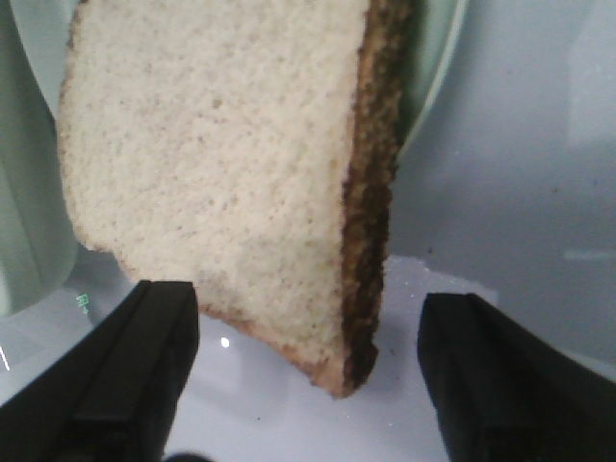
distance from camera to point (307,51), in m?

0.103 metres

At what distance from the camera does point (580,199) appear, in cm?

10.7 centimetres

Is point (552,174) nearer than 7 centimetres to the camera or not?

no

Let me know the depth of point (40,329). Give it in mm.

366 millimetres

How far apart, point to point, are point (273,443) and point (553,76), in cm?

18.9 centimetres

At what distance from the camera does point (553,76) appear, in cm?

10.2 centimetres

